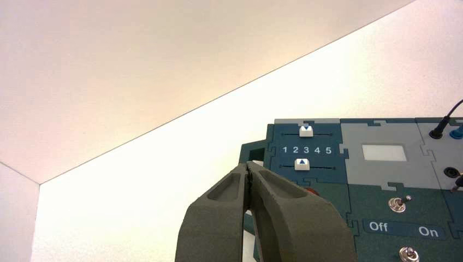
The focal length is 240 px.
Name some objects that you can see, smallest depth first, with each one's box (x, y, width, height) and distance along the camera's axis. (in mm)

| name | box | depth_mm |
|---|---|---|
| black probe plug | [450, 175, 13, 17] | 266 |
| green gray task board | [239, 118, 224, 144] | 290 |
| blue plug | [449, 126, 14, 13] | 301 |
| black probe plug | [429, 99, 34, 40] | 304 |

